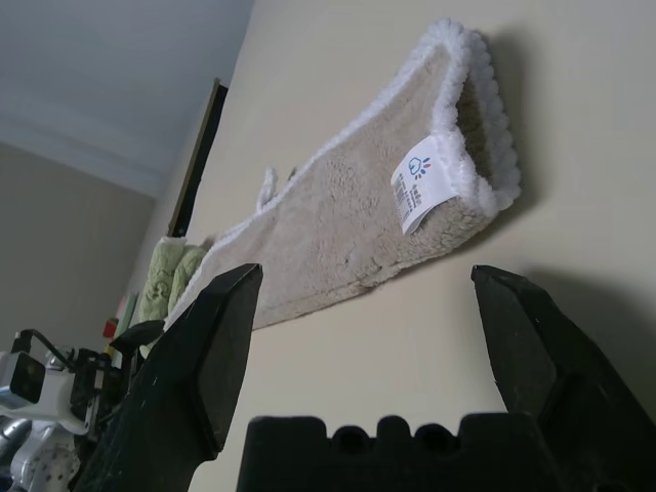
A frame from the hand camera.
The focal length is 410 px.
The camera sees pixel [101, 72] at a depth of 1943 mm.
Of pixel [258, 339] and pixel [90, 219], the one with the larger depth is pixel [90, 219].
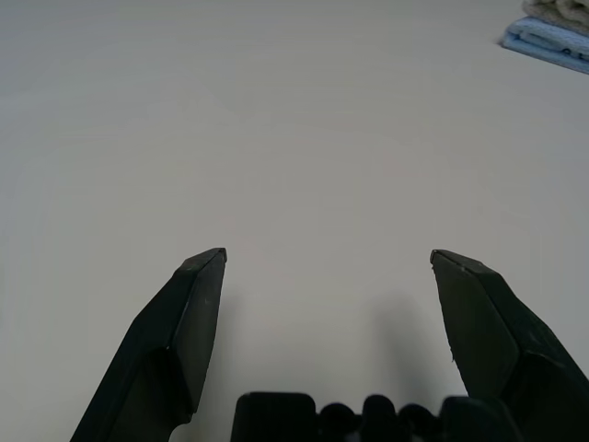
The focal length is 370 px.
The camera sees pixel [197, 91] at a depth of 316 mm.
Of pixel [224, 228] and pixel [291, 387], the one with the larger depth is pixel [224, 228].
